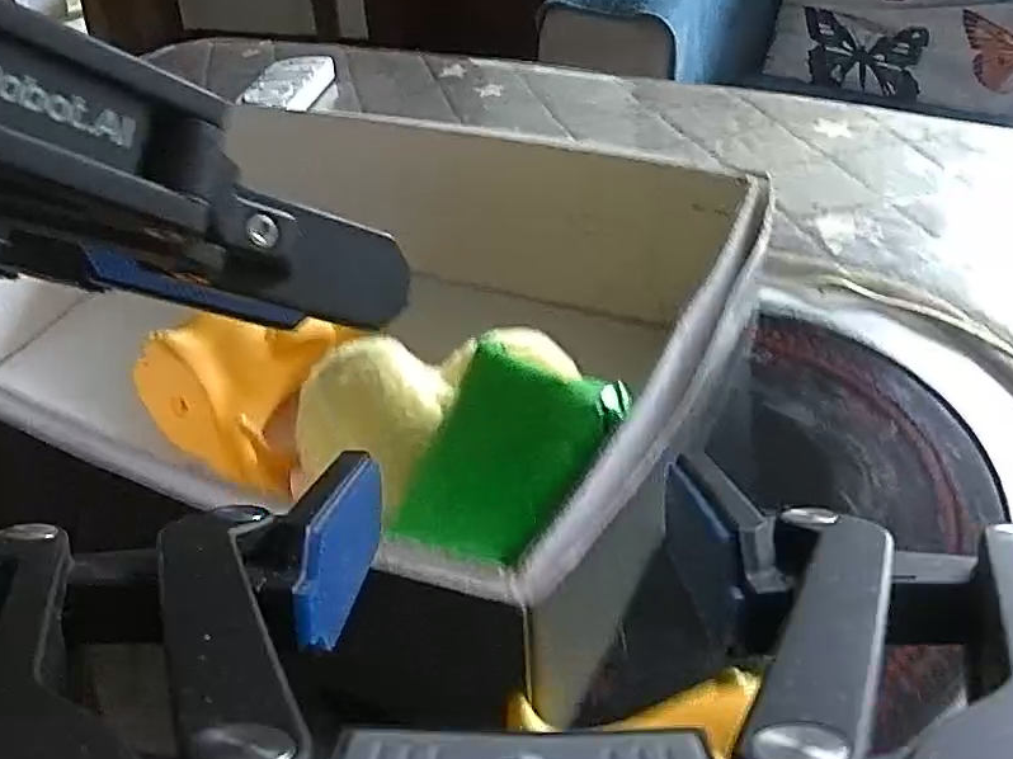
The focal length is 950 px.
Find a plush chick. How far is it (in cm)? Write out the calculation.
Position in the image: (377, 399)
Endpoints: (300, 394), (421, 456)
Size in the image = √((421 − 300)² + (456 − 394)²) = 136 px
Real size ≈ 3.5 cm
Depth = focal length × real size ÷ size in the image = 950 × 3.5 ÷ 136 = 24.4 cm
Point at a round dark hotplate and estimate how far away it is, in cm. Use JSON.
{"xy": [828, 422], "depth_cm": 30.6}
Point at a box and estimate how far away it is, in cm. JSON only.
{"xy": [623, 255], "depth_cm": 34.0}
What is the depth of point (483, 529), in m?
0.205
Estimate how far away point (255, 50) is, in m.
0.749
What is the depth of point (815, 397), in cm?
31.9
